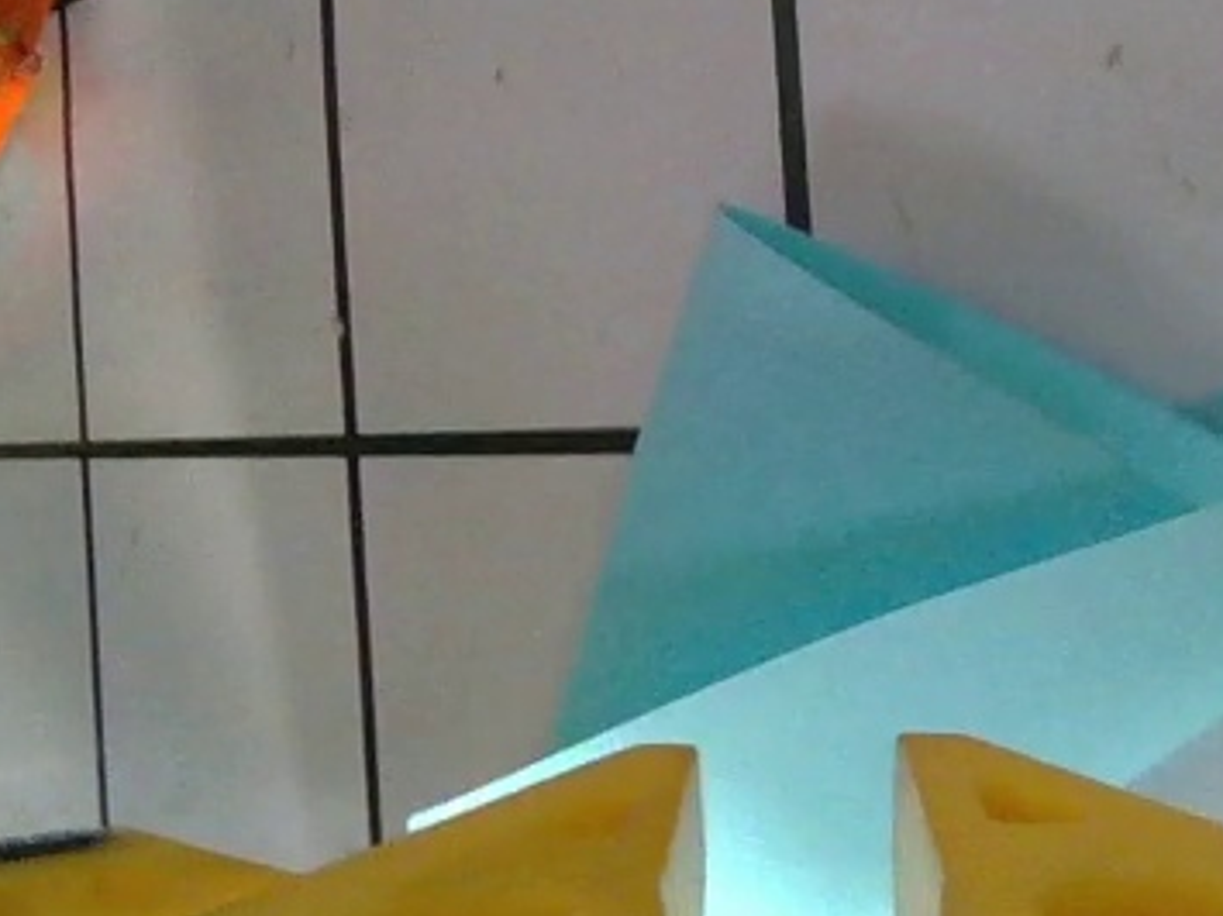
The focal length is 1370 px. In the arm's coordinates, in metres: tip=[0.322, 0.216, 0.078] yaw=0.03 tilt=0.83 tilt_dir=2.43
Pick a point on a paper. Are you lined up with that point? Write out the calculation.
Paper: at (907, 521)
Going straight down, the gripper lands at: (1153, 666)
Error right in the picture: about -0.024 m
Error up in the picture: about 0.015 m
Picture right, in the arm's axes = (cos(yaw), sin(yaw)) = (cos(0.03), sin(0.03)) = (1.000, 0.030)
Picture up, in the arm's axes = (-sin(yaw), cos(yaw)) = (-0.030, 1.000)
Move = error right * picture right + error up * picture up = -0.024 * (1.000, 0.030) + 0.015 * (-0.030, 1.000) = (-0.024, 0.014) m
New position = tip + move = (0.322, 0.216) + (-0.024, 0.014) = (0.298, 0.230) m
Distance to move = sqrt((-0.024)^2 + 0.014^2) = 0.028 m
Lined up (within 0.02 m)? 0.028 >= 0.02, so no
